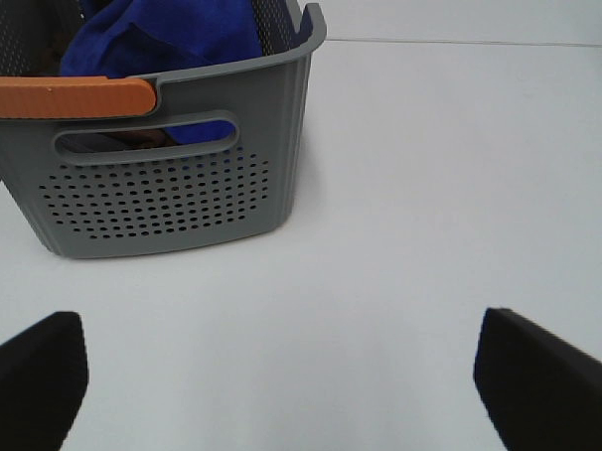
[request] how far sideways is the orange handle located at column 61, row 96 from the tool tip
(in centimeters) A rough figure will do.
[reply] Left by 13 centimeters.
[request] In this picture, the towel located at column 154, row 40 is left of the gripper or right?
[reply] Left.
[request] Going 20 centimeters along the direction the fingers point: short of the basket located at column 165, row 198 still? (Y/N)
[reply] Y.
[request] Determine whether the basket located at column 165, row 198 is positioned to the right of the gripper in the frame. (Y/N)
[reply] N.
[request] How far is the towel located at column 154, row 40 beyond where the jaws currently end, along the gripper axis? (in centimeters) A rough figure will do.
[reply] Approximately 38 centimeters.
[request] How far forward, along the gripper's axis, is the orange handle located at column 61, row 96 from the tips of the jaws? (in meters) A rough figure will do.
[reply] Approximately 0.20 meters.
